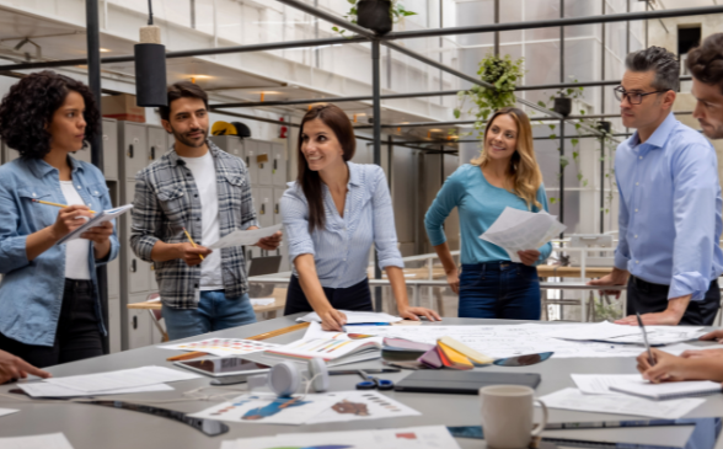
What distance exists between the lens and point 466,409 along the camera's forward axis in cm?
165

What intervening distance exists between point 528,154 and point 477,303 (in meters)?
0.66

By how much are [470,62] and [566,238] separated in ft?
10.1

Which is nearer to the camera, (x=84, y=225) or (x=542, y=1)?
(x=84, y=225)

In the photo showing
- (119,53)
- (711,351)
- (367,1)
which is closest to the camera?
(711,351)

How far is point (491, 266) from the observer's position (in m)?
3.54

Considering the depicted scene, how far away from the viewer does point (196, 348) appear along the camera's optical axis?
245 cm

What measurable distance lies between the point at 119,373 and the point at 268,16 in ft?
29.9

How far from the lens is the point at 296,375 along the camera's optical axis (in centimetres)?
180

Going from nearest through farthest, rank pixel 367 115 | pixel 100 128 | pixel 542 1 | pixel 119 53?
1. pixel 100 128
2. pixel 119 53
3. pixel 542 1
4. pixel 367 115

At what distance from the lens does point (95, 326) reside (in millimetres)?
2826

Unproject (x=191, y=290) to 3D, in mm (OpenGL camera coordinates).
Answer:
(-626, -246, -3237)

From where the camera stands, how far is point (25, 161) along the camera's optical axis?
278cm

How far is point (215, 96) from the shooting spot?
1067cm

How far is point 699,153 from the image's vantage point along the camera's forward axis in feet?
9.86

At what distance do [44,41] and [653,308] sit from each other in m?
5.80

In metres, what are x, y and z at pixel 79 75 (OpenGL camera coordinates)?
(-2.80, 1.47, -8.95)

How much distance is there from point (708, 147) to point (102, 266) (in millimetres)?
2078

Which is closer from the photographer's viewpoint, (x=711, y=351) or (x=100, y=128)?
(x=711, y=351)

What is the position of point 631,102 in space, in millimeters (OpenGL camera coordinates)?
(984, 441, -3206)

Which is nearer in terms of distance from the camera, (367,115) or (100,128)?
(100,128)

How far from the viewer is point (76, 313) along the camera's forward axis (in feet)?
9.11

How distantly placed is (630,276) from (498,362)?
1.38 meters
